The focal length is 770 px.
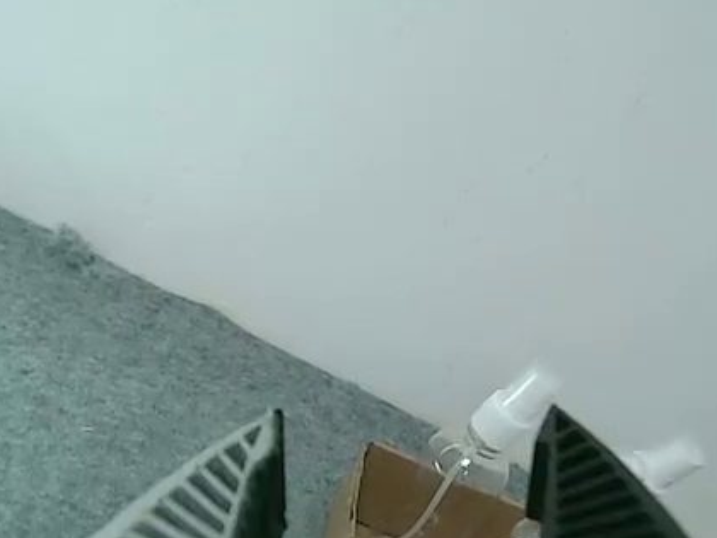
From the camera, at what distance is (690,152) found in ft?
1.405

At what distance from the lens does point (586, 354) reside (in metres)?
0.503

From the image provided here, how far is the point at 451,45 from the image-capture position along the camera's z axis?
17.00 inches

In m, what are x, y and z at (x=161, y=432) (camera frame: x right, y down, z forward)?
(-0.094, 0.078, 0.364)

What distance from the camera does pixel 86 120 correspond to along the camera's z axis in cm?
50.8

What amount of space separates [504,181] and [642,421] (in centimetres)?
19.6

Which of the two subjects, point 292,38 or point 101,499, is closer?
point 101,499

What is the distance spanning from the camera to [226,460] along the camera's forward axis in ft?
0.358

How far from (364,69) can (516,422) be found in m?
0.224

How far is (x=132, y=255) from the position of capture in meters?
0.541

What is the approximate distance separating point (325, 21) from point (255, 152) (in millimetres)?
93

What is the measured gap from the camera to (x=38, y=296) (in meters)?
0.409

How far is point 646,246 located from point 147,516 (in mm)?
416

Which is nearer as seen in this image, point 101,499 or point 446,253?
point 101,499

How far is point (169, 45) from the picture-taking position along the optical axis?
0.472 m

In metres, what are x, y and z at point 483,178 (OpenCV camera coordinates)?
(0.075, -0.054, 0.463)

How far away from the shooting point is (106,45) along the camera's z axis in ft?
1.580

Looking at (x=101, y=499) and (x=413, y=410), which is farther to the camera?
(x=413, y=410)

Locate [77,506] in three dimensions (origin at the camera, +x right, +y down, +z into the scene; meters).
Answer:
(-0.115, 0.097, 0.314)

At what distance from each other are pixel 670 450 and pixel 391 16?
0.883ft

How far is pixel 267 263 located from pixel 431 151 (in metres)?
0.138
